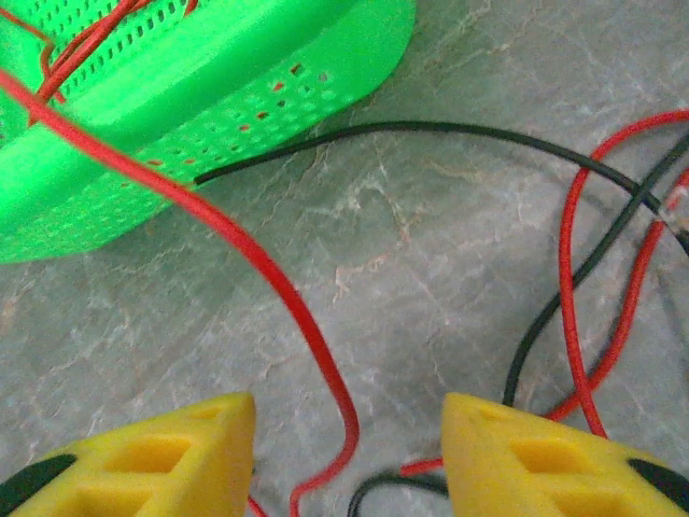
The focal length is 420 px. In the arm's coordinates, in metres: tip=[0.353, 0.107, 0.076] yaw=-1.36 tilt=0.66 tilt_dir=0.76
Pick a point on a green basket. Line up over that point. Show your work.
Green basket: at (195, 94)
Going straight down, the gripper lands at: (414, 370)
Error right in the picture ≈ -0.016 m
Error up in the picture ≈ 0.062 m
Picture right, in the arm's axes = (cos(yaw), sin(yaw)) = (cos(-1.36), sin(-1.36)) = (0.209, -0.978)
Picture up, in the arm's axes = (-sin(yaw), cos(yaw)) = (0.978, 0.209)
Move = error right * picture right + error up * picture up = -0.016 * (0.209, -0.978) + 0.062 * (0.978, 0.209) = (0.057, 0.029) m
Target = tip + move = (0.353, 0.107) + (0.057, 0.029) = (0.410, 0.136) m
Length of the move = sqrt(0.057^2 + 0.029^2) = 0.064 m
Lined up to begin with (within 0.02 m)? 0.064 >= 0.02, so no
